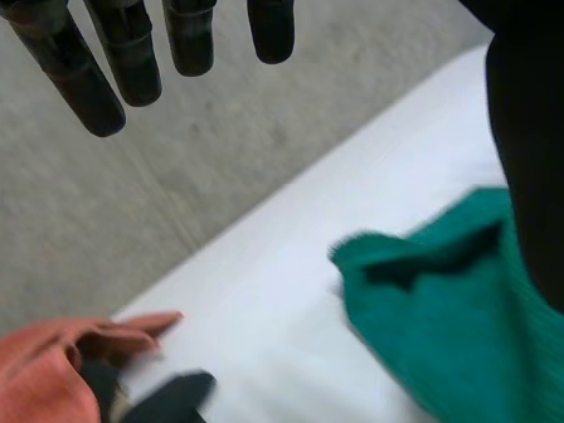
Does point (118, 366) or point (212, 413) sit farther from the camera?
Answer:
point (118, 366)
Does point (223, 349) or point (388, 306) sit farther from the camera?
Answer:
point (223, 349)
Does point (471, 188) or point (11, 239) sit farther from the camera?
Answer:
point (11, 239)
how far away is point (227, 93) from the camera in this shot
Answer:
29.4 inches
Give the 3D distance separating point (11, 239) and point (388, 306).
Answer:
19.4 inches
